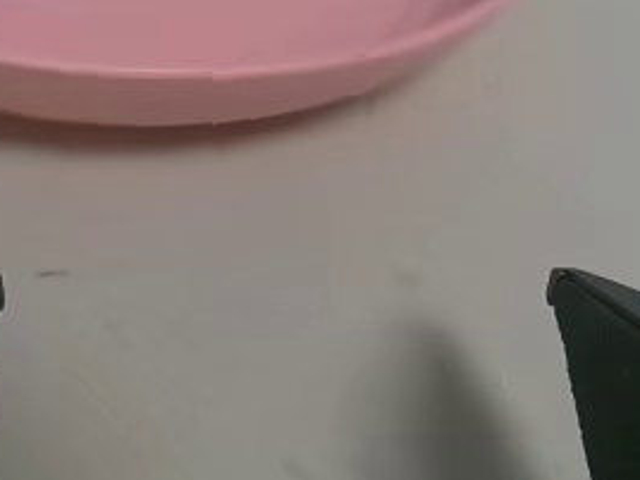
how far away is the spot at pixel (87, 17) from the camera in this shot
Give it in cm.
Close to 19.9 cm.

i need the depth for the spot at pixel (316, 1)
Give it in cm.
Looks like 21.8 cm.

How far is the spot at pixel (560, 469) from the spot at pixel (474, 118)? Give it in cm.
Around 8.4 cm, point to point.

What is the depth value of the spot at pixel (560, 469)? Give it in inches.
Somewhere near 6.1 in.

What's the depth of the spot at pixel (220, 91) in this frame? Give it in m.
0.170 m.

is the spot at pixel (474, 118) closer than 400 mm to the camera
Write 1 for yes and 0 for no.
1

